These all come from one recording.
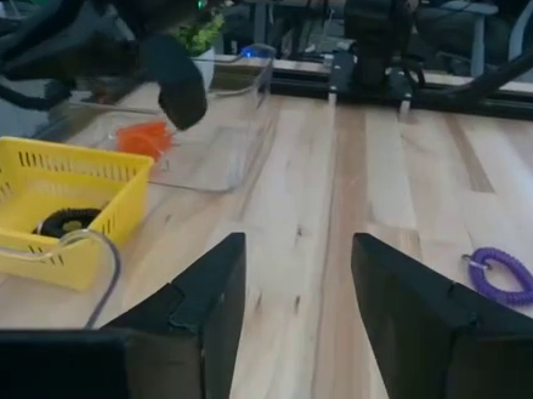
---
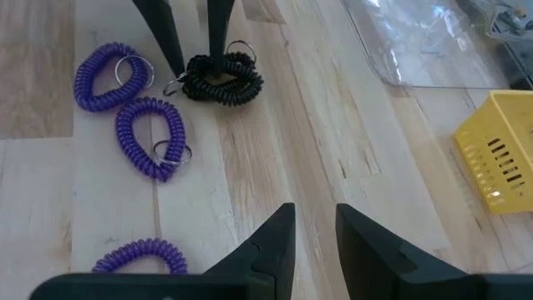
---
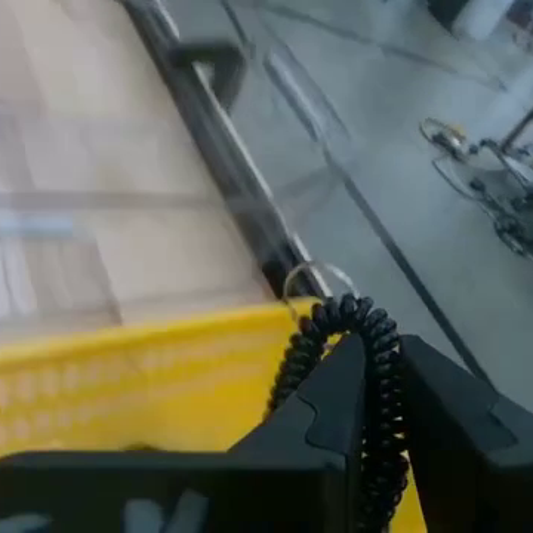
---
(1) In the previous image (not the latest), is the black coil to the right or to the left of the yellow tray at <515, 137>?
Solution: Left.
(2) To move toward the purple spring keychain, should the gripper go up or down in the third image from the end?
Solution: Down.
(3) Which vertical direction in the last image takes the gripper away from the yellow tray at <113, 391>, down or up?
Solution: Up.
